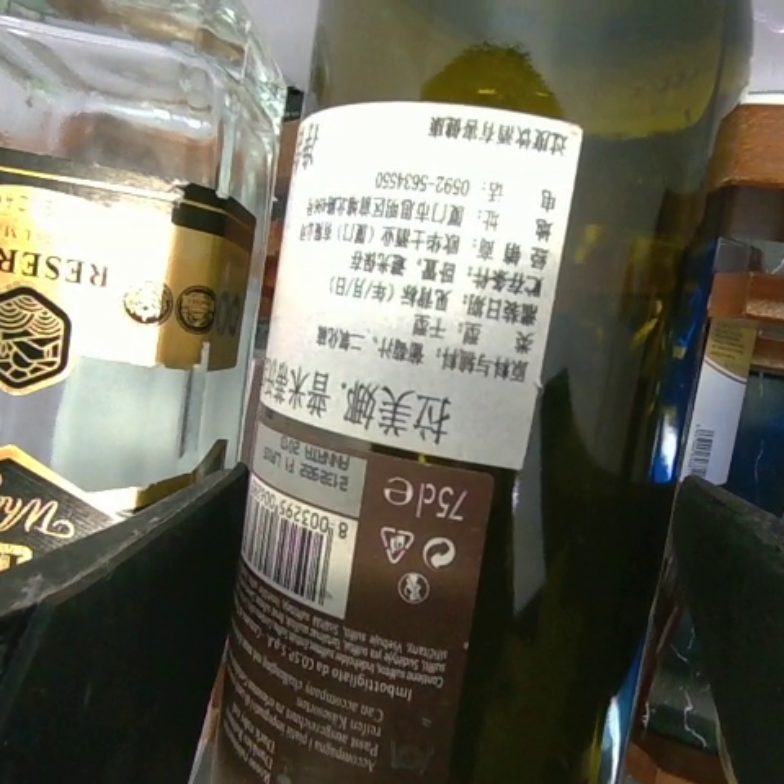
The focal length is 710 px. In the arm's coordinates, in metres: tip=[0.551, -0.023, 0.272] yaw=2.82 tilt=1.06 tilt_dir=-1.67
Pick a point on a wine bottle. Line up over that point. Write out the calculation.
Wine bottle: at (490, 278)
Where the gripper would land: (459, 482)
Error right in the image ≈ 0.025 m
Error up in the image ≈ 0.026 m
Image right, in the arm's axes = (cos(yaw), sin(yaw)) = (cos(2.82), sin(2.82)) = (-0.949, 0.316)
Image up, in the arm's axes = (-sin(yaw), cos(yaw)) = (-0.316, -0.949)
Move = error right * image right + error up * image up = 0.025 * (-0.949, 0.316) + 0.026 * (-0.316, -0.949) = (-0.032, -0.017) m
New position = tip + move = (0.551, -0.023) + (-0.032, -0.017) = (0.519, -0.040) m
Distance to move = sqrt((-0.032)^2 + (-0.017)^2) = 0.036 m
Lined up before moving (within 0.02 m)? 0.036 >= 0.02, so no
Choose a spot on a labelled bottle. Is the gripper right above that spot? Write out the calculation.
Labelled bottle: at (95, 129)
Where the gripper would land: (459, 482)
Error right in the image ≈ -0.058 m
Error up in the image ≈ 0.067 m
Image right, in the arm's axes = (cos(yaw), sin(yaw)) = (cos(2.82), sin(2.82)) = (-0.949, 0.316)
Image up, in the arm's axes = (-sin(yaw), cos(yaw)) = (-0.316, -0.949)
Move = error right * image right + error up * image up = -0.058 * (-0.949, 0.316) + 0.067 * (-0.316, -0.949) = (0.034, -0.082) m
New position = tip + move = (0.551, -0.023) + (0.034, -0.082) = (0.585, -0.105) m
Distance to move = sqrt(0.034^2 + (-0.082)^2) = 0.089 m
Lined up (within 0.02 m)? 0.089 >= 0.02, so no
